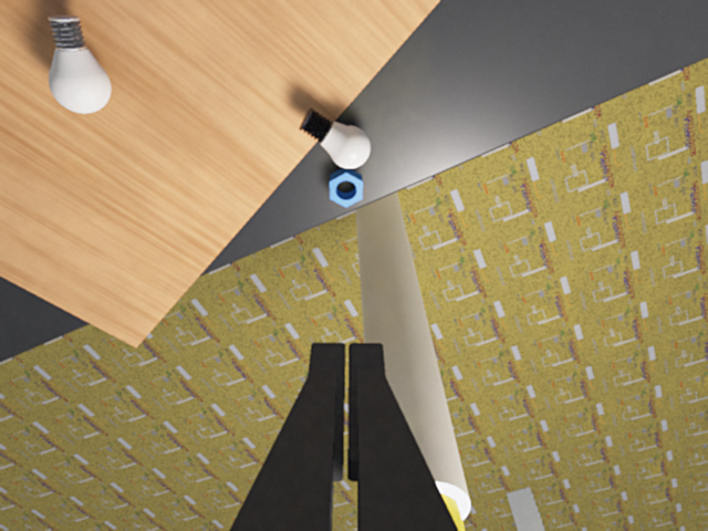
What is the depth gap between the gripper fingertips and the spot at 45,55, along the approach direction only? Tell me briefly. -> 0.175 m in the pointing direction.
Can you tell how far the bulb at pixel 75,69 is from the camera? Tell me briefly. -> 0.237 m from the camera.
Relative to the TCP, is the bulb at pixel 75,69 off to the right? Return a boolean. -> False
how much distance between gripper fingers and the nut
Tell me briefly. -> It's 0.182 m.
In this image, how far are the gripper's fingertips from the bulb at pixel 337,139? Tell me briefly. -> Looks like 0.162 m.
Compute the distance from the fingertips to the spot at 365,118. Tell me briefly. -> 0.183 m from the fingertips.
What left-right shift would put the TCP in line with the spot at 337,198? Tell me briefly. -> Maybe 0.007 m left.
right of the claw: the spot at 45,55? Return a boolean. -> False
